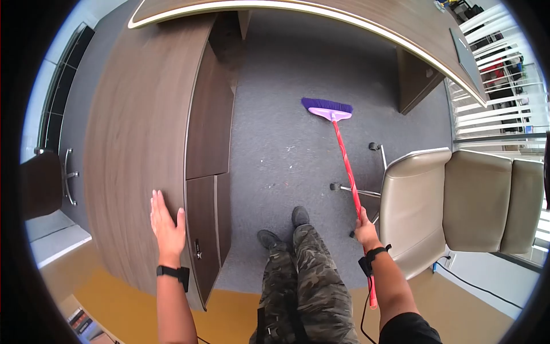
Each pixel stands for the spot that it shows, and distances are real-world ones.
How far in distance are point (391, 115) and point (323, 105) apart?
58.0cm

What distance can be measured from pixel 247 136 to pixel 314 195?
0.554 metres

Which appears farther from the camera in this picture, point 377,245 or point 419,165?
point 419,165

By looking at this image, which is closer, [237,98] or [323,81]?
[237,98]

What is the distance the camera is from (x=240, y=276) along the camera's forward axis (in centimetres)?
103.4

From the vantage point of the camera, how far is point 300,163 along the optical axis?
1.076 metres

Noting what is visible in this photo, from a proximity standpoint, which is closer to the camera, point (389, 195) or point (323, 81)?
point (389, 195)

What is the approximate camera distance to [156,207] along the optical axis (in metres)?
0.341

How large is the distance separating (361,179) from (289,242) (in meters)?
0.632

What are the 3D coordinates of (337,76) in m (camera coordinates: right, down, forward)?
(0.352, -0.696, 1.137)

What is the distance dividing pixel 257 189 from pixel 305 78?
81.0 centimetres

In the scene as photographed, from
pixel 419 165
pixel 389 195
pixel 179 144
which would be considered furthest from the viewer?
pixel 389 195

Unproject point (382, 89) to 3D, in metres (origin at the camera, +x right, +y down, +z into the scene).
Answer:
(0.741, -0.648, 1.167)

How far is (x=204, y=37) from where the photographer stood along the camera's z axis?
1.258 feet

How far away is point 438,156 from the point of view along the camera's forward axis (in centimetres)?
51.5

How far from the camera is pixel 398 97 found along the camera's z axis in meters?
1.189

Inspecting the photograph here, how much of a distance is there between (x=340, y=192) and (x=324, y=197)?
0.119 meters

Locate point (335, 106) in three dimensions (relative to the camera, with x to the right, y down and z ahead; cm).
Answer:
(29.6, -41.0, 105.1)

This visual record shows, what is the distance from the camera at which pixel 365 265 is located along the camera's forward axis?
44.3 centimetres

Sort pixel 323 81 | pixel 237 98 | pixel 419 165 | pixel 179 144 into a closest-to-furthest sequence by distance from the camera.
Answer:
pixel 179 144 < pixel 419 165 < pixel 237 98 < pixel 323 81

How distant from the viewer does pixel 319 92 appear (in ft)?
3.552

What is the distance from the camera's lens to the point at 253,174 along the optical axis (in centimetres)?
103.1

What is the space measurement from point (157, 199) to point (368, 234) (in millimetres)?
607
